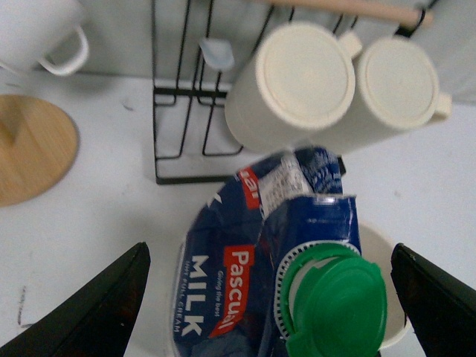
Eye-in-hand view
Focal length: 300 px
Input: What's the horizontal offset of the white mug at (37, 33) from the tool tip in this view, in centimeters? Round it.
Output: Probably 14 cm left.
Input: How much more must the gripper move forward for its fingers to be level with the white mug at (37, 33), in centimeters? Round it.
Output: Around 14 cm to go.
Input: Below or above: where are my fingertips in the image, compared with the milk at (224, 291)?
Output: In the image, the fingertips are above the milk at (224, 291).
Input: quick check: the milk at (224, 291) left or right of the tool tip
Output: Left!
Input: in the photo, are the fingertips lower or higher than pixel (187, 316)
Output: In the photo, the fingertips appear higher than pixel (187, 316).
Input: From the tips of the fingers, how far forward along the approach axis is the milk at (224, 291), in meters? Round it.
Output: Roughly 0.02 m.
